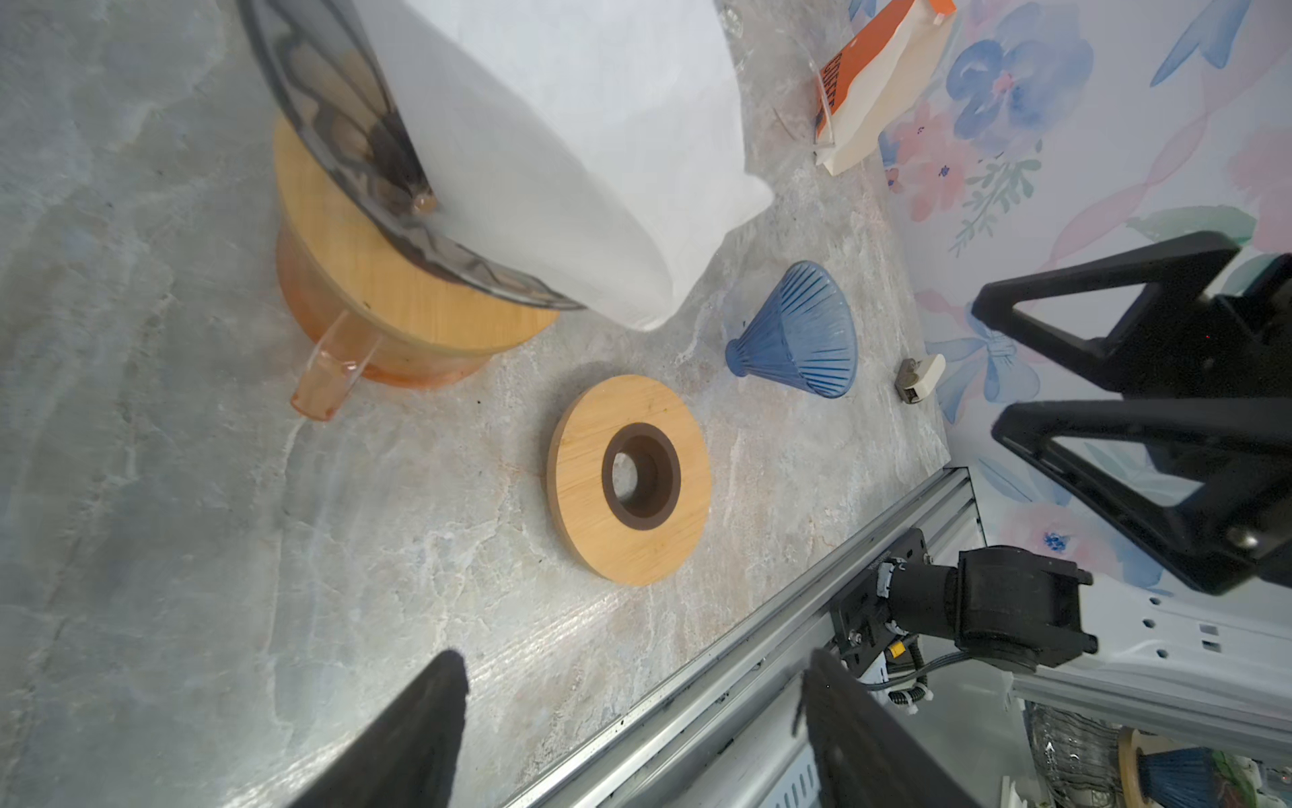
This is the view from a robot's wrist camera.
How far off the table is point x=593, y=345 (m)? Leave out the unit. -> 0.000
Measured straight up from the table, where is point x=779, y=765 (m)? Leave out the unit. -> 0.024
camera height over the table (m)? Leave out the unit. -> 0.248
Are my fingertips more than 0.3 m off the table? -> No
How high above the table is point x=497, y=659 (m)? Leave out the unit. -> 0.000
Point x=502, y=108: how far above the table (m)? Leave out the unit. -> 0.184
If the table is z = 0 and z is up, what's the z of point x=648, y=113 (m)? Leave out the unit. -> 0.186
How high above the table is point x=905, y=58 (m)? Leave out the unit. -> 0.101
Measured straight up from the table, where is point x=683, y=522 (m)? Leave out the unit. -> 0.025
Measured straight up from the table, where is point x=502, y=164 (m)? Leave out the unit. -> 0.174
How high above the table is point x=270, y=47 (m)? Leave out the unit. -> 0.153
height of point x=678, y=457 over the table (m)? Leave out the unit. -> 0.025
